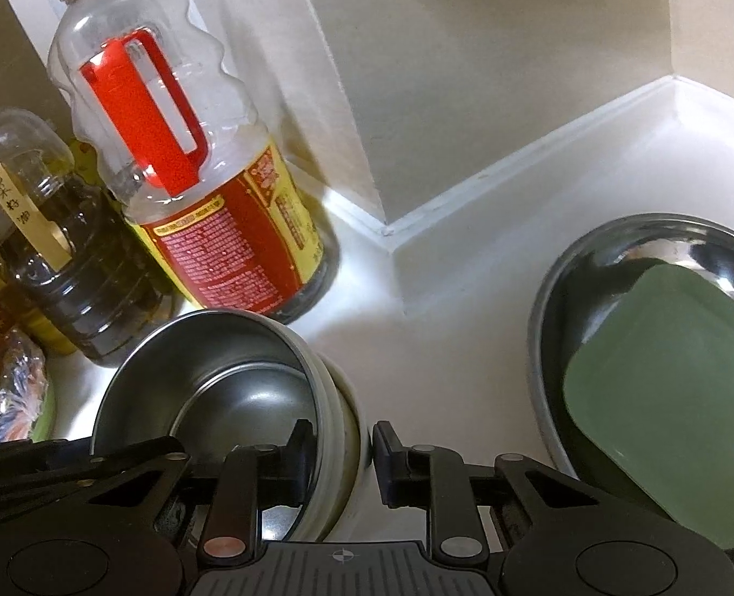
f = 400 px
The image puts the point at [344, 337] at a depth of 0.276m.
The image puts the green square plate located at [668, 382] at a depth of 0.176m.
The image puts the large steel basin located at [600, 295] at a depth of 0.203m.
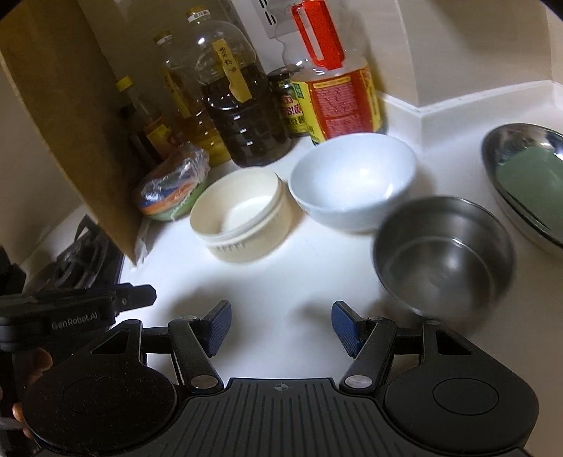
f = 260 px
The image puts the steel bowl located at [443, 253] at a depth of 0.209m.
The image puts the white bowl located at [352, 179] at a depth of 0.286m.
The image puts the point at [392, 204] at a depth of 0.201m.
